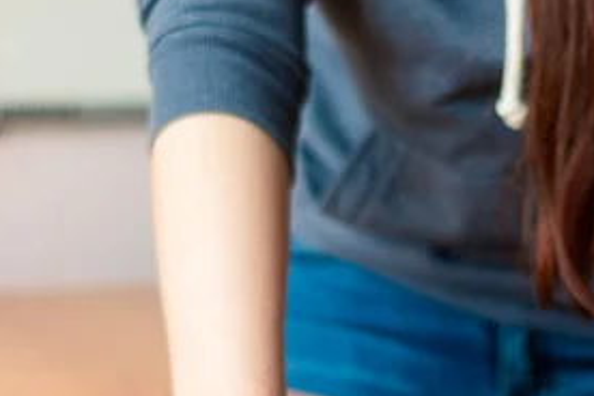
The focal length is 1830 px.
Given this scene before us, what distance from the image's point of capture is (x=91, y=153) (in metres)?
2.01

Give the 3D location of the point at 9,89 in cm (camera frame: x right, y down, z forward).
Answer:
(-30, -11, 195)

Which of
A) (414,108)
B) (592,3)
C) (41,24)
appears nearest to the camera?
(592,3)

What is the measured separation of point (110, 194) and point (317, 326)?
0.78 meters

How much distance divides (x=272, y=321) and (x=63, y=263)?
1.06m

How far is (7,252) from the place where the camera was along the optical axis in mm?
2005

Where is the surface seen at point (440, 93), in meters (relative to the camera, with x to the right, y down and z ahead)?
(0.09, -0.07, 1.19)

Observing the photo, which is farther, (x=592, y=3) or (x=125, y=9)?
(x=125, y=9)

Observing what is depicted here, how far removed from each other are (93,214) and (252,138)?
1.02 meters

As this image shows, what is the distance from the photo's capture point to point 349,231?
1.30m

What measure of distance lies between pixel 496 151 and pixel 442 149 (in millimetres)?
39

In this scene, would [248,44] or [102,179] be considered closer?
[248,44]

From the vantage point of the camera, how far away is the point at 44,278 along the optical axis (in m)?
2.02

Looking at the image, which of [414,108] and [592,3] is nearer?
[592,3]

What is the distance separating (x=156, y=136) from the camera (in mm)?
1048

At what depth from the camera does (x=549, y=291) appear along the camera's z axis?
117 cm

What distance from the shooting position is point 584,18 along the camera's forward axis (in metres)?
1.04

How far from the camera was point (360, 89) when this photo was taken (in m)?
1.27

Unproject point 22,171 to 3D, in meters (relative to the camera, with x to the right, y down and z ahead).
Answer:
(-0.30, -0.03, 1.99)

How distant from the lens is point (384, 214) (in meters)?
1.27

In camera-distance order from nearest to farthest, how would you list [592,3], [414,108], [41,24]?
[592,3] → [414,108] → [41,24]

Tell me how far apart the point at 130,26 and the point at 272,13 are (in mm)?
931

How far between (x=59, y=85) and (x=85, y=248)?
0.19 meters
